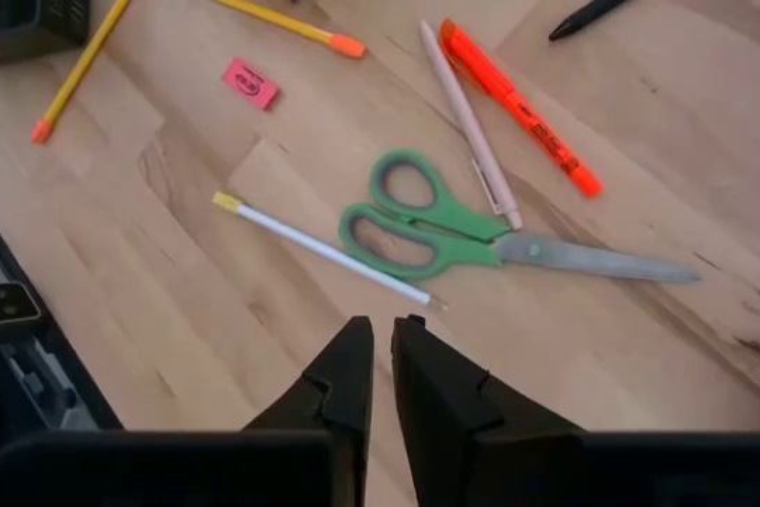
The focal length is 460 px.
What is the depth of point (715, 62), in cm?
23.7
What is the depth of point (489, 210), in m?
0.272
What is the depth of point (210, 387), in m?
0.335
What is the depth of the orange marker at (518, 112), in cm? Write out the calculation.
True span ~ 13.7 cm
Edges: (440, 28), (596, 195)
Span in the image = sqrt((596 - 440)**2 + (195 - 28)**2) = 229 px
Distance = focal length * true span / span in the image = 460 * 13.7 / 229 = 27.5 cm
